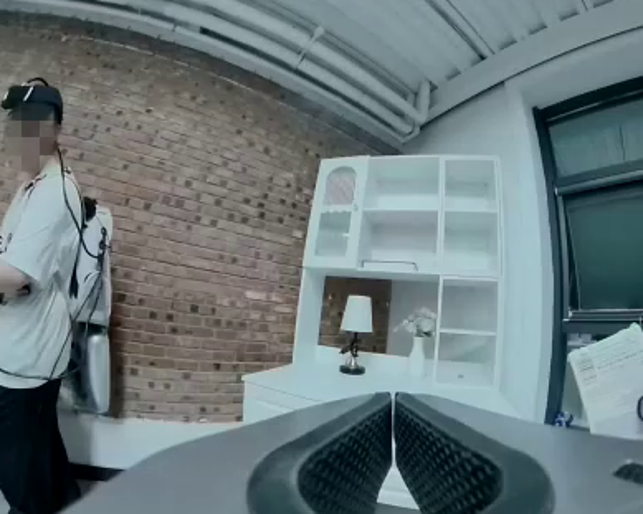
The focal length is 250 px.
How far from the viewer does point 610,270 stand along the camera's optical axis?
75.5 centimetres

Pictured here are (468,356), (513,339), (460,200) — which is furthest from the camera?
(460,200)

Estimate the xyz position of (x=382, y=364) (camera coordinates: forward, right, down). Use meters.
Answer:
(1.244, 0.308, 0.579)

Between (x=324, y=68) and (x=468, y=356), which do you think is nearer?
(x=468, y=356)

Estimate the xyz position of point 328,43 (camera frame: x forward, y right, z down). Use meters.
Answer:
(1.543, -0.039, -1.538)

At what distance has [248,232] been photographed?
4.862 ft

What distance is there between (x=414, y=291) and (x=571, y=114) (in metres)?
1.729

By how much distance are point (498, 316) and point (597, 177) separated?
1.049 metres

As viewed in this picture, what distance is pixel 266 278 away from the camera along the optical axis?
4.919ft

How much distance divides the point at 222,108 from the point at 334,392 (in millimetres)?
1678

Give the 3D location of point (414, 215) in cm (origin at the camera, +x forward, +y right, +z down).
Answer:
(121.4, 46.6, -21.8)

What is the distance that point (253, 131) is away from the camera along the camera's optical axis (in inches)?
60.92

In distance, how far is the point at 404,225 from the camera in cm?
137.0

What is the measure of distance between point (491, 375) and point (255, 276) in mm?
1349

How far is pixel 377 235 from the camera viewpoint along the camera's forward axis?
143.9 cm

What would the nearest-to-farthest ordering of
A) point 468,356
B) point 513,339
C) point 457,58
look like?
point 513,339 < point 468,356 < point 457,58

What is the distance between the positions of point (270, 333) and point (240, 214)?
2.308 ft

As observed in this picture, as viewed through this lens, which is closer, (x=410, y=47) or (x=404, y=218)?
(x=404, y=218)

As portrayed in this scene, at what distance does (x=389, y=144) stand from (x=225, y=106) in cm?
131.9

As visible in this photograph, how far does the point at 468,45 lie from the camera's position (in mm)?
1260

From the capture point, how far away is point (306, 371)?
1138mm

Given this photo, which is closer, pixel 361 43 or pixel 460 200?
pixel 460 200

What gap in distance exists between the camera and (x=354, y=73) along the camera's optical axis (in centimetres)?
140.1
